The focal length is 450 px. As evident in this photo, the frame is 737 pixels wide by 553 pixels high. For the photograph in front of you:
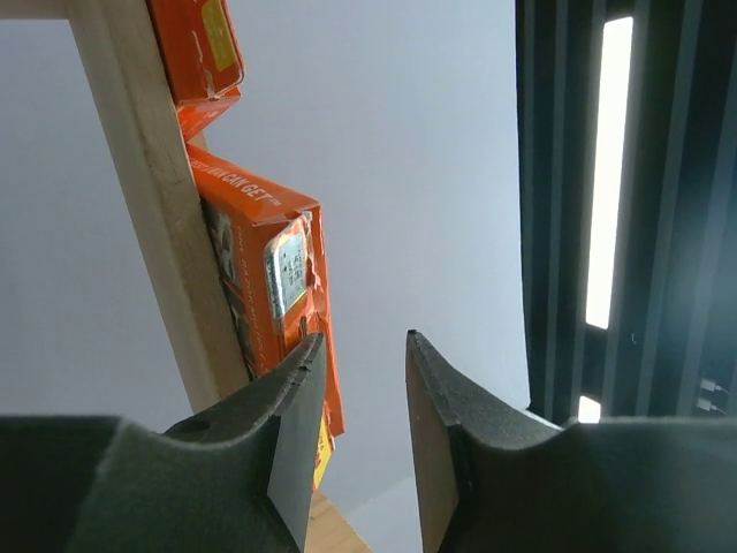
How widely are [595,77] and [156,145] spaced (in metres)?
2.011

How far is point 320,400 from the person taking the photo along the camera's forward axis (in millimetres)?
130

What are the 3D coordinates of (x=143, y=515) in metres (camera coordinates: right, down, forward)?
(-0.019, 0.020, 0.038)

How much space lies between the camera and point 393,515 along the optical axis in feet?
2.124

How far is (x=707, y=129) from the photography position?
1503mm

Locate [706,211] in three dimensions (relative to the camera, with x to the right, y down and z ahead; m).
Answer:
(1.169, -0.243, 1.549)

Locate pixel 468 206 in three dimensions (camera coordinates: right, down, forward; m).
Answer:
(0.146, -0.110, 0.667)

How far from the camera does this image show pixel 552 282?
212.3cm

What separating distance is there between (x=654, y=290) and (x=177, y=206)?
1969mm

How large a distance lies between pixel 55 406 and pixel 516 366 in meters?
0.681

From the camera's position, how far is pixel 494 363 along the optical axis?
77.2cm

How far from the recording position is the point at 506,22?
62.8cm

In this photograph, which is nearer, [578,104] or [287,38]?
[287,38]

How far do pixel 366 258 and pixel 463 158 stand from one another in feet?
0.676

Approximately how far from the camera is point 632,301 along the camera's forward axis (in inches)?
71.76

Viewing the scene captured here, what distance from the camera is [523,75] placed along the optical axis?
2.021 m

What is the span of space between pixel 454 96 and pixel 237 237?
545 millimetres

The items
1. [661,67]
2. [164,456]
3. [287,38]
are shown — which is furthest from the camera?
[661,67]

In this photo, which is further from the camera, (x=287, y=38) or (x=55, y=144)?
(x=287, y=38)

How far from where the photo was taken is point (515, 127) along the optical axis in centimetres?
68.4

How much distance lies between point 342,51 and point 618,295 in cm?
175.1

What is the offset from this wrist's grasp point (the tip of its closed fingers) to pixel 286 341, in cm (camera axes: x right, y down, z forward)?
(-2.3, -0.1, -1.6)

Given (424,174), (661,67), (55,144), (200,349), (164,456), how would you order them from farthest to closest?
(661,67), (424,174), (55,144), (200,349), (164,456)

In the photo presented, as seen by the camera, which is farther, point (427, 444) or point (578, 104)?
point (578, 104)

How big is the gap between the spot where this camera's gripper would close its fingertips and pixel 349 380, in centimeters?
48.8

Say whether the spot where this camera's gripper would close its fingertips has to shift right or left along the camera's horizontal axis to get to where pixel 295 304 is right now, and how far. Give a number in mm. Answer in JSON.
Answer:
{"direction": "left", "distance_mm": 21}

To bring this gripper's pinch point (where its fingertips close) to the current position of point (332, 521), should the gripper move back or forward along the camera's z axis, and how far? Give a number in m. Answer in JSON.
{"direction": "forward", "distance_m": 0.171}
